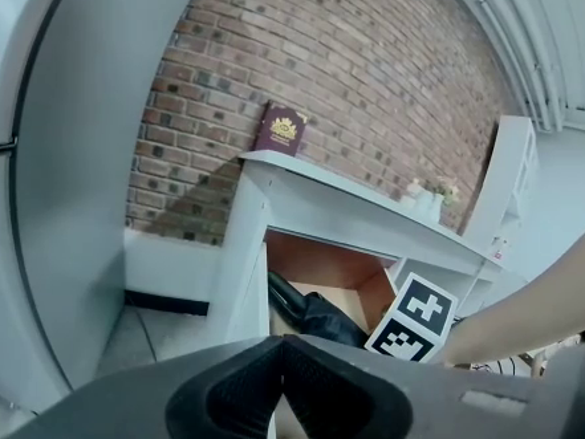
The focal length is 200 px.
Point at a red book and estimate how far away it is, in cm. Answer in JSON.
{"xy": [281, 131], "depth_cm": 68.8}
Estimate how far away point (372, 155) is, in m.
0.891
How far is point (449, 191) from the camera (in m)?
0.931
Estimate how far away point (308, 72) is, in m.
0.667
